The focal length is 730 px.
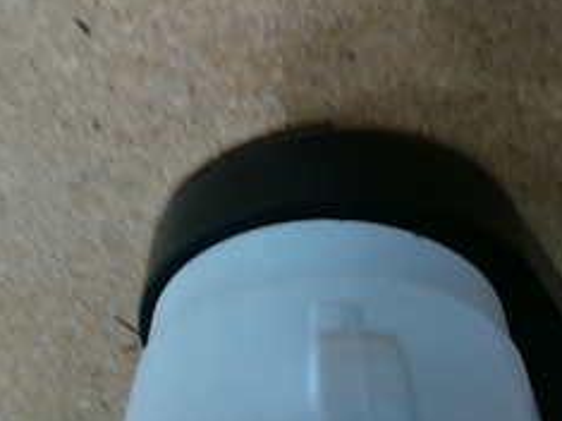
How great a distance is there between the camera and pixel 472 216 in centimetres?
18.4

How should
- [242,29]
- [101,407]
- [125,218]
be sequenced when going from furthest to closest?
[101,407], [125,218], [242,29]

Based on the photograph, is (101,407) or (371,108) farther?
(101,407)

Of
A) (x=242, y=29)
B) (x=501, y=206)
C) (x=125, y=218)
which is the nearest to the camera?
(x=242, y=29)

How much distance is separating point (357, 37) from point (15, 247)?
13.0 cm

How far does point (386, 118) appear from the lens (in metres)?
0.20

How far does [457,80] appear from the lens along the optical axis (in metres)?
0.19

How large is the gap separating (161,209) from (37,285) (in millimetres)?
61

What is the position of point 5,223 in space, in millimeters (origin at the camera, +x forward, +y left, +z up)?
(228, 85, -4)

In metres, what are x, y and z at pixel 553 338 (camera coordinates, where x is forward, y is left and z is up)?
(0.216, -0.080, -0.038)

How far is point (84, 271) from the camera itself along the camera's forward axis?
24.4cm

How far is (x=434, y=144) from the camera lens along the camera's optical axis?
0.20 meters

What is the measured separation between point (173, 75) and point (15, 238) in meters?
0.09

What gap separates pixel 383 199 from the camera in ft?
0.58

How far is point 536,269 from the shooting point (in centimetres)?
20.0

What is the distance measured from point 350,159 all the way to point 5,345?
0.538ft

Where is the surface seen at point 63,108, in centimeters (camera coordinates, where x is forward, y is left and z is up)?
(19.6, 5.8, 2.7)

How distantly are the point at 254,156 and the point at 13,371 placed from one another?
157mm

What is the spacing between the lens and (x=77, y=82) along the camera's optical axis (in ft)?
0.62

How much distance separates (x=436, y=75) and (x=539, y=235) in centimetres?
7.2

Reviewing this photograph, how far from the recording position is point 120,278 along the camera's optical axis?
0.810 ft

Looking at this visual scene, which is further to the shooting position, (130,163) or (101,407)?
(101,407)

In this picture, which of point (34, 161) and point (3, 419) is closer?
point (34, 161)
